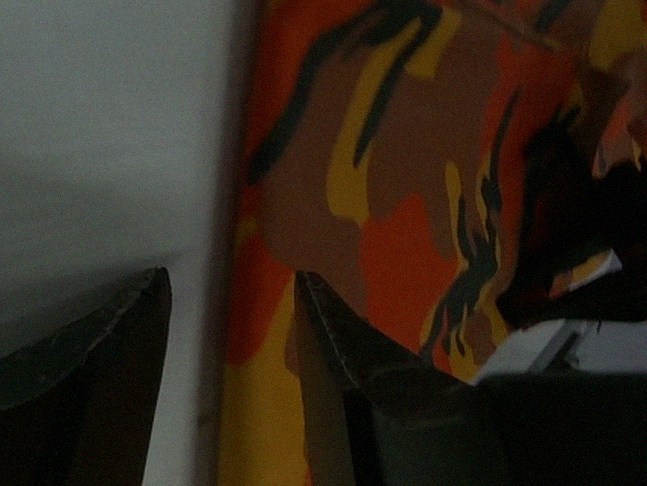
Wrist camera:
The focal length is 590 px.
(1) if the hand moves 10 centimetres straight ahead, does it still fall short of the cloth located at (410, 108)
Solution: nope
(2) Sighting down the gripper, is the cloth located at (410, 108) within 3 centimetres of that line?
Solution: nope
